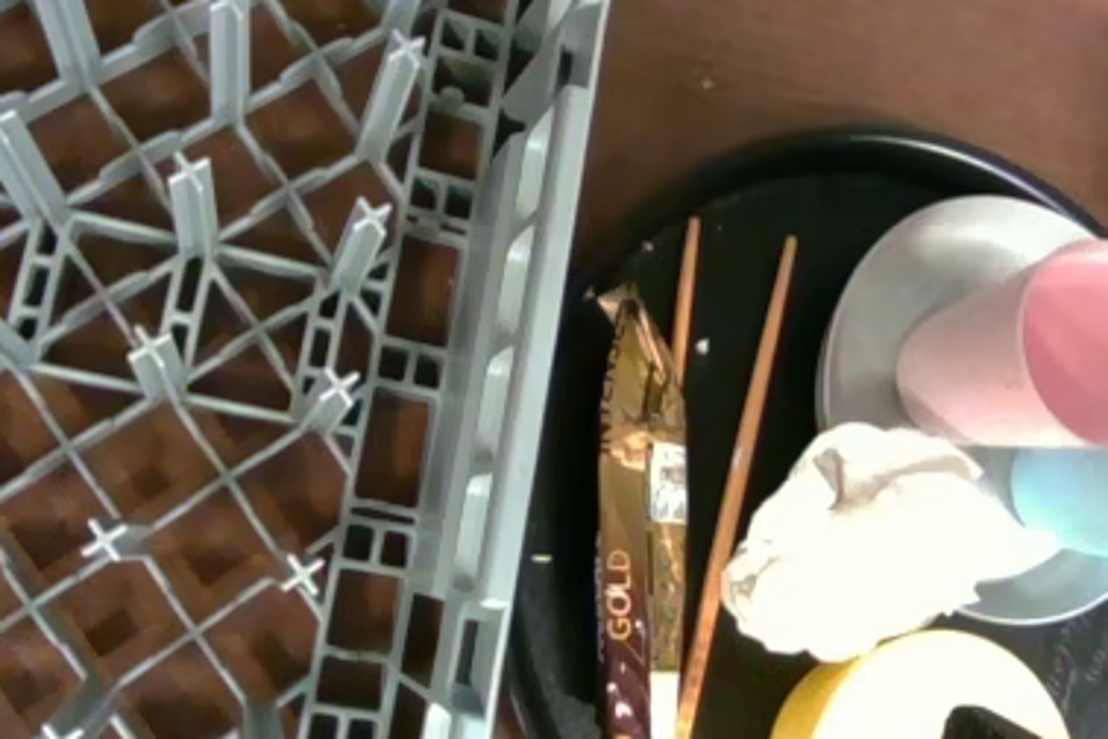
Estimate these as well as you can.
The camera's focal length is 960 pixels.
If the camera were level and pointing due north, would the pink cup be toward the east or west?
east
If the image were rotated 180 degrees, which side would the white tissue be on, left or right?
left
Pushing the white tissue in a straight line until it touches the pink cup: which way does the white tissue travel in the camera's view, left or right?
right
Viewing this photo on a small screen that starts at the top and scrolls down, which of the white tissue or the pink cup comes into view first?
the pink cup
